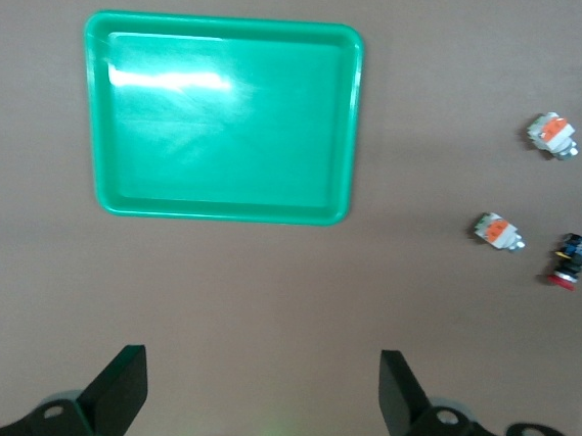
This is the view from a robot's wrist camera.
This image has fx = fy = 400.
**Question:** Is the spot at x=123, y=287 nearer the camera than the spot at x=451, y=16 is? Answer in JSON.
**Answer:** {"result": false}

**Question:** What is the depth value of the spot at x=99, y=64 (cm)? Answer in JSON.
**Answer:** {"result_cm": 49.1}

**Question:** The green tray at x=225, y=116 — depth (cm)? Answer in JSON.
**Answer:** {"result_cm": 52.4}

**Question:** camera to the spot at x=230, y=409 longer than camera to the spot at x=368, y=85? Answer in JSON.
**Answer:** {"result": true}

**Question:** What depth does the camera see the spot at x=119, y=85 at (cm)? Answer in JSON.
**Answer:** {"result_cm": 51.0}

